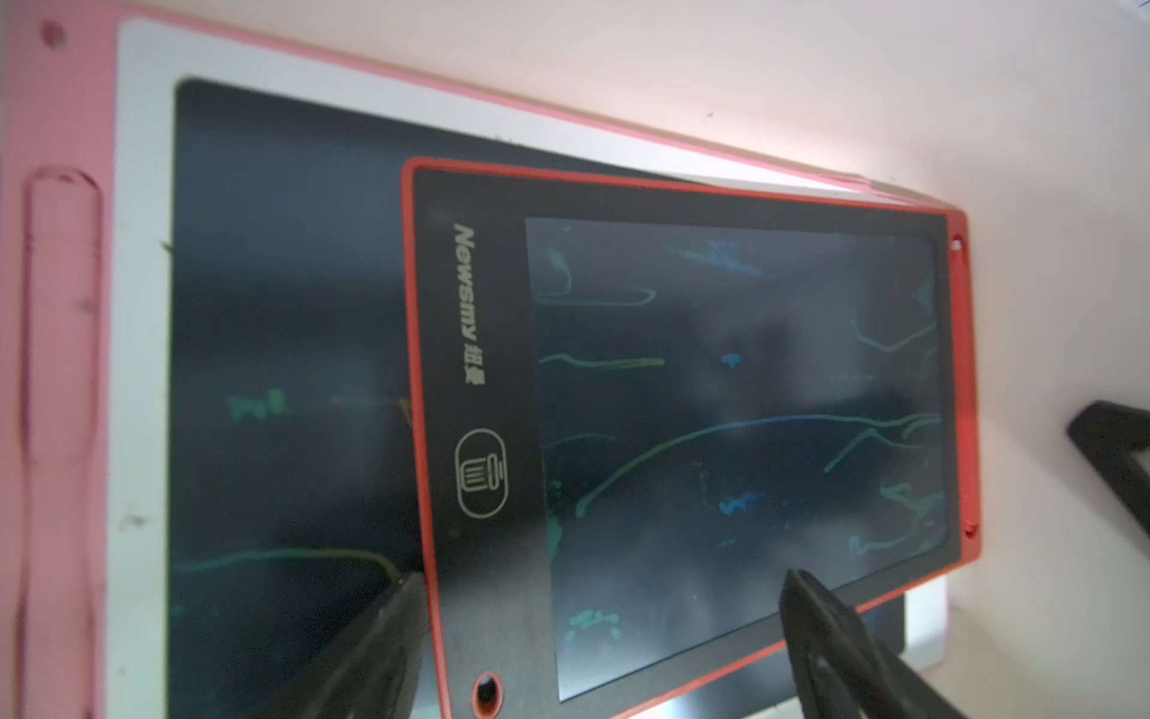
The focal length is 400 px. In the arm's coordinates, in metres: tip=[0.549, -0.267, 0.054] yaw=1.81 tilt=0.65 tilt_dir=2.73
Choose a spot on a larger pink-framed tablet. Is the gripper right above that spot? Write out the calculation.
Larger pink-framed tablet: pixel (279, 311)
Spot straight below the gripper: (577, 569)
Gap right in the picture ≈ -0.067 m
Gap up in the picture ≈ 0.060 m
Picture right, in the arm's axes = (cos(yaw), sin(yaw)) = (cos(1.81), sin(1.81)) = (-0.237, 0.972)
Picture up, in the arm's axes = (-sin(yaw), cos(yaw)) = (-0.972, -0.237)
Move = gap right × picture right + gap up × picture up = -0.067 × (-0.237, 0.972) + 0.060 × (-0.972, -0.237) = (-0.042, -0.079) m
Goal = tip + move = (0.549, -0.267) + (-0.042, -0.079) = (0.507, -0.346) m
Length of the move = √((-0.042)² + (-0.079)²) = 0.089 m
Lined up (within 0.02 m)? 0.089 ≥ 0.02, so no
